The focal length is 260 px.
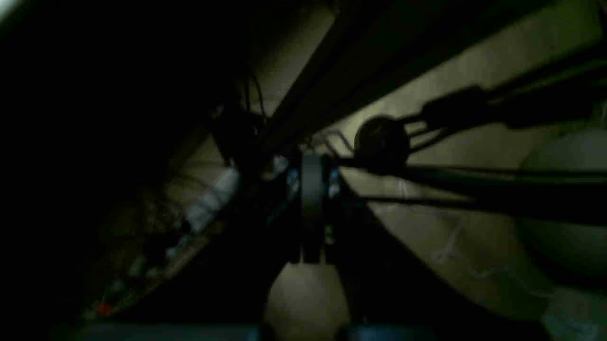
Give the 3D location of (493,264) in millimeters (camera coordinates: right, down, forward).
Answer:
(790, 388, 1090)

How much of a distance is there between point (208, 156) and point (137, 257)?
310 mm

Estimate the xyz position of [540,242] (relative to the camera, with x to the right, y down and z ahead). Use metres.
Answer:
(0.968, 0.289, 1.062)

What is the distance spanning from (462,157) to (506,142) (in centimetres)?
26.2

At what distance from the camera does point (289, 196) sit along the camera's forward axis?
3.63 inches

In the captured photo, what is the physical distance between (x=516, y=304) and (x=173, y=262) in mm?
1398

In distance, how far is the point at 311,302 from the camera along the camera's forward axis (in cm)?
81.5

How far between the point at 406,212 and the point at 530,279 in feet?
2.453

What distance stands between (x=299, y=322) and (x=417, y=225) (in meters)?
0.544

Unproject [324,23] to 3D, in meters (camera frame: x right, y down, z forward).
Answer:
(0.055, -0.512, 0.876)

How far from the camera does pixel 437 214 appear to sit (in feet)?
3.316

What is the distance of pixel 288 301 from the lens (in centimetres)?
79.2

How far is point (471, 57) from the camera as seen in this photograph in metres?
1.113

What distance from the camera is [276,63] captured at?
81.6 centimetres

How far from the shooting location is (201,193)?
70.2cm

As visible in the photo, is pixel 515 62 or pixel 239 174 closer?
pixel 239 174

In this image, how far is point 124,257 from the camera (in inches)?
25.30

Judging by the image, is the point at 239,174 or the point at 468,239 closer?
the point at 239,174

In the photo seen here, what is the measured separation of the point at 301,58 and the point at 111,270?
80.3cm

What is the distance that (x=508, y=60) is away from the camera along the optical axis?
3.864 feet

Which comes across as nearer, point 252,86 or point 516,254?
point 252,86
